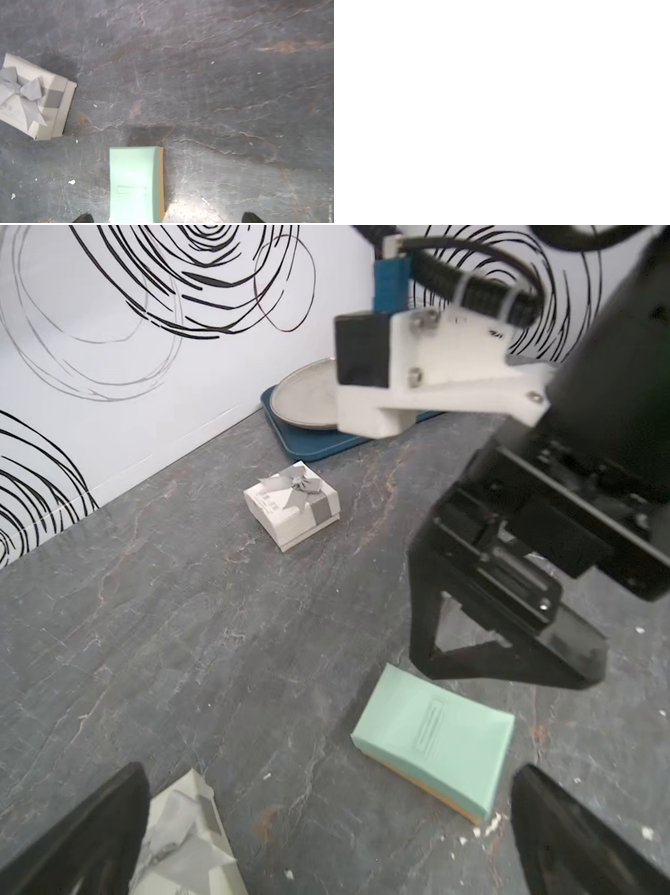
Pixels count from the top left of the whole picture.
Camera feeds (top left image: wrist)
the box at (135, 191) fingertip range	6.5cm
